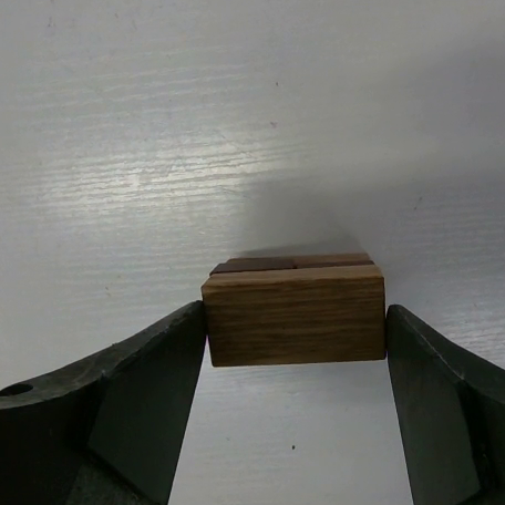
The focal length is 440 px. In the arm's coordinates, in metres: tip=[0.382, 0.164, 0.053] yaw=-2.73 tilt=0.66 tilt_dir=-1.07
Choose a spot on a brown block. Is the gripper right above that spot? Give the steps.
Brown block: at (309, 312)
Where the gripper would land: (294, 315)
Gap right in the image ≈ 0.006 m
Gap up in the image ≈ 0.003 m
Image right, in the arm's axes = (cos(yaw), sin(yaw)) = (cos(-2.73), sin(-2.73)) = (-0.916, -0.400)
Image up, in the arm's axes = (-sin(yaw), cos(yaw)) = (0.400, -0.916)
Move = gap right · image right + gap up · image up = 0.006 · (-0.916, -0.400) + 0.003 · (0.400, -0.916) = (-0.004, -0.005) m
Target = tip + move = (0.382, 0.164) + (-0.004, -0.005) = (0.378, 0.159) m
Distance to move = √((-0.004)² + (-0.005)²) = 0.006 m
Lined up (within 0.02 m)? 0.006 < 0.02, so yes
